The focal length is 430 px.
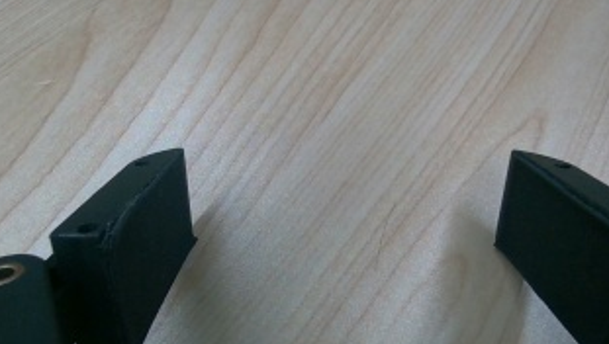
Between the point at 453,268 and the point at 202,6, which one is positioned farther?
the point at 202,6

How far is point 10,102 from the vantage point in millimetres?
124

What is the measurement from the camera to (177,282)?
0.328 ft

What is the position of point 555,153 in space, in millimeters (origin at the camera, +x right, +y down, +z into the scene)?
(68, -5, 114)

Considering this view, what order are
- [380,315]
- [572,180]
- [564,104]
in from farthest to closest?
1. [564,104]
2. [380,315]
3. [572,180]

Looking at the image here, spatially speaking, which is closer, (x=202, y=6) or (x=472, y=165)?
(x=472, y=165)

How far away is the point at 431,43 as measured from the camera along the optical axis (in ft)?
0.43

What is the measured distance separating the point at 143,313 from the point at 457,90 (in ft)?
0.33

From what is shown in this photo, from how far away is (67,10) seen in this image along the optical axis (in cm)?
14.0

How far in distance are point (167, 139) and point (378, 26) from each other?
74 millimetres

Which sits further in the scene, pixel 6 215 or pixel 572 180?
pixel 6 215

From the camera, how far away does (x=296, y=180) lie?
4.38 inches

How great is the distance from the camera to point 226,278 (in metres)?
0.10

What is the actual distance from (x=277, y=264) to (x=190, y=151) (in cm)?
4.0

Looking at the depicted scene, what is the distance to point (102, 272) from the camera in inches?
2.46

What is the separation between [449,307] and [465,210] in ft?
0.08

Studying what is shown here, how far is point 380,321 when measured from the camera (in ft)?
0.31

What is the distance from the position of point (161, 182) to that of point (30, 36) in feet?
0.31

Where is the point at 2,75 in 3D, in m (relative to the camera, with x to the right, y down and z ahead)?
(-0.090, -0.029, 0.128)

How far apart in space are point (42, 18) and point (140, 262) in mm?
110

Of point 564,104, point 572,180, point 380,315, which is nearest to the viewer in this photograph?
point 572,180

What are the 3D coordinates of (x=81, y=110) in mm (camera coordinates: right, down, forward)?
(-64, -18, 122)

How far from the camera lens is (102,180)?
11.2cm
